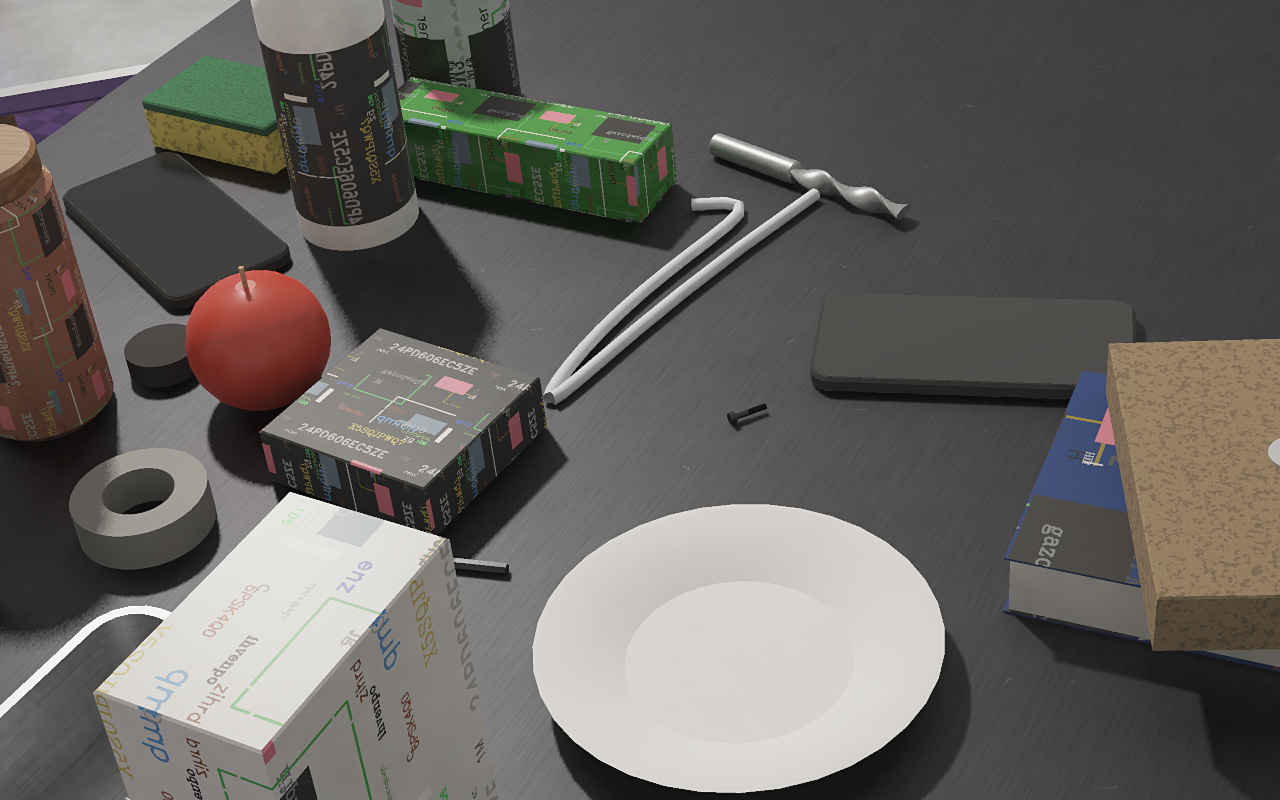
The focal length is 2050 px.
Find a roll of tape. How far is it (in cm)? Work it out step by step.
Location: (150, 527)
Edges: (76, 531), (209, 486)
Span in pixels = √((209 - 76)² + (531 - 486)²) = 140 px
Actual span ≈ 5.9 cm
Depth = focal length × actual span / span in pixels = 2050 × 5.9 / 140 = 86.4 cm
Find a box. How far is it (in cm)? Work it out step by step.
Location: (537, 150)
Edges: (405, 129), (676, 177)
Span in pixels = √((676 - 405)² + (177 - 129)²) = 275 px
Actual span ≈ 15.0 cm
Depth = focal length × actual span / span in pixels = 2050 × 15.0 / 275 = 111.8 cm
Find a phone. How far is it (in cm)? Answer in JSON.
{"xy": [965, 344], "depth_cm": 95.4}
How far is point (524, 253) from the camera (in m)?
1.064
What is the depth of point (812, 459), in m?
0.909
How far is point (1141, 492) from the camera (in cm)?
78.6
